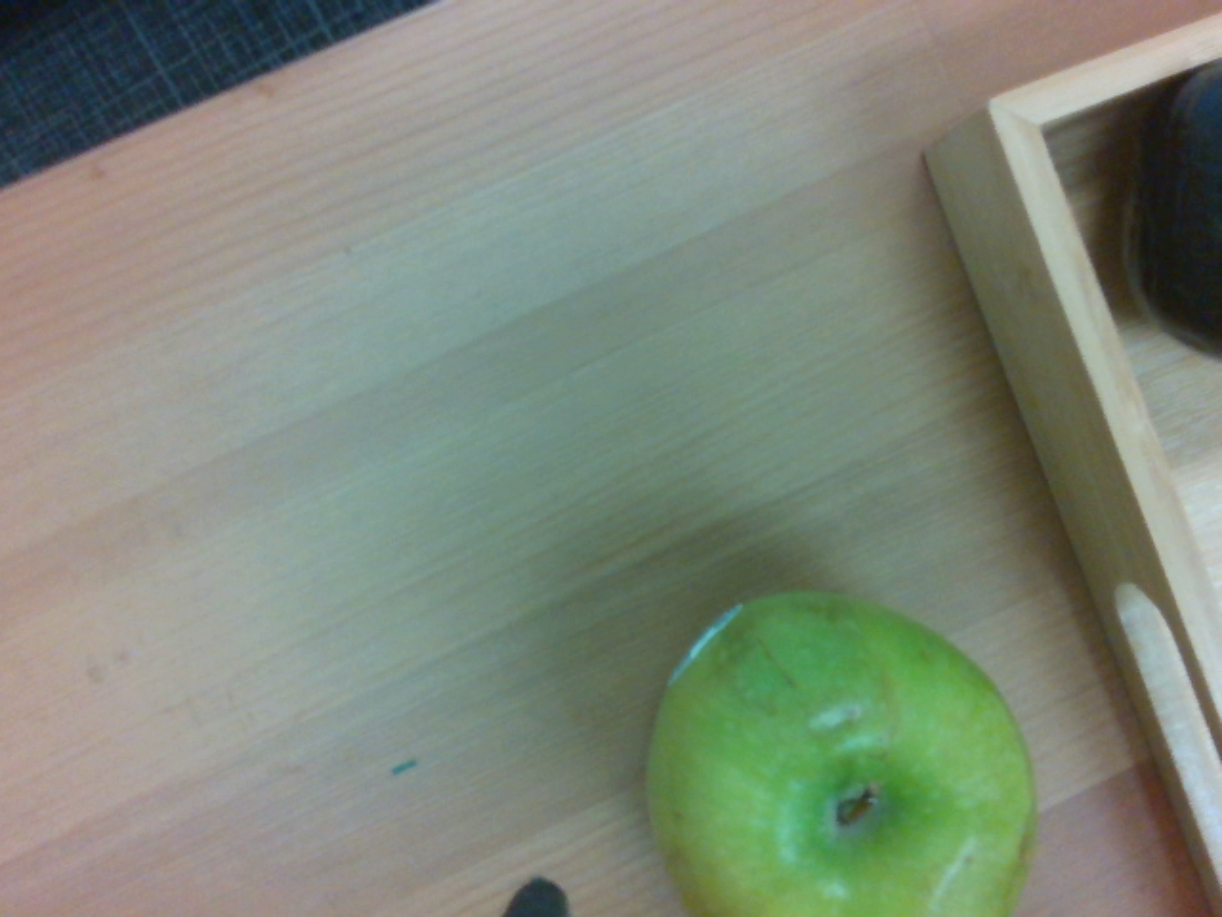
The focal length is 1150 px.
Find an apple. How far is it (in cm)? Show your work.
Pixel: (842, 763)
Opposite edges: (650, 754), (1028, 754)
Apparent size = 1028 − 650 = 378 px
Actual size ≈ 6.5 cm
Distance from the camera = focal length × actual size / apparent size = 1150 × 6.5 / 378 = 19.8 cm
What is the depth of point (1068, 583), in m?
0.262
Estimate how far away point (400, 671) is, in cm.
25.0
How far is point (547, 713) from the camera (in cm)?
25.3
